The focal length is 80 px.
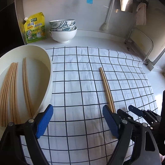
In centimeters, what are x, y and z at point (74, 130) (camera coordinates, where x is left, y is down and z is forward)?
(1.8, 11.4, 15.9)

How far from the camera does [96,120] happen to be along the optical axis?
180mm

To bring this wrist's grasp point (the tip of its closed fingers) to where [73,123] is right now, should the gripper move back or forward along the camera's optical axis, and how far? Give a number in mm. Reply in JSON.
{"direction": "forward", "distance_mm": 39}

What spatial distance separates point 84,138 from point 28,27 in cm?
54.2

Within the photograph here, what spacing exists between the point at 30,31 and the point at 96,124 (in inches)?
20.11

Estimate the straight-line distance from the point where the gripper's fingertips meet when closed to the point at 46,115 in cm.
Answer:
5.7

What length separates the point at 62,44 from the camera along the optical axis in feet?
1.10

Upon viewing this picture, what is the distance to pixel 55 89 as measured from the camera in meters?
0.21

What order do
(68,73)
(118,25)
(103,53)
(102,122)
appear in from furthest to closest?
1. (118,25)
2. (103,53)
3. (68,73)
4. (102,122)

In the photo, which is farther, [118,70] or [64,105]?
[118,70]

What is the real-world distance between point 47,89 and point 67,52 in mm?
208

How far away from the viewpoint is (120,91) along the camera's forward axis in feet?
0.78

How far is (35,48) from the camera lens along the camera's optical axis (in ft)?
0.64

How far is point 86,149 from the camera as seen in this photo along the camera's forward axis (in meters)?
0.14

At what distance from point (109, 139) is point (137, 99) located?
175mm

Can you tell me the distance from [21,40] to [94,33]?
42.6cm

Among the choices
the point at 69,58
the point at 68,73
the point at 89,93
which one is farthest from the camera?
the point at 69,58

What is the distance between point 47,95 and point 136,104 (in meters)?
0.28

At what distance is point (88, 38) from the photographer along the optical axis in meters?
0.41

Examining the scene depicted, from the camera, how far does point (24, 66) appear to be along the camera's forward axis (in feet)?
0.67

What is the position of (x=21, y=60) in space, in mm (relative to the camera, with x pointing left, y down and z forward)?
(230, -85, 218)

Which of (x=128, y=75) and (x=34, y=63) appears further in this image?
(x=128, y=75)

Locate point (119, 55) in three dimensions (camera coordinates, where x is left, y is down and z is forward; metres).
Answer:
(-0.173, -0.123, 0.315)

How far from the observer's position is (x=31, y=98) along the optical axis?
0.16 m

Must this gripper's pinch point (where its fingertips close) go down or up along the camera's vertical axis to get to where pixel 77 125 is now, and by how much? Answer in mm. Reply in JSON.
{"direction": "down", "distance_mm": 65}

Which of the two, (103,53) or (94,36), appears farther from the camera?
(94,36)

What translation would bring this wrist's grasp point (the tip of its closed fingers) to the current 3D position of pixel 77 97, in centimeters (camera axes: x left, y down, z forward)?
(0.6, 0.0, 7.8)
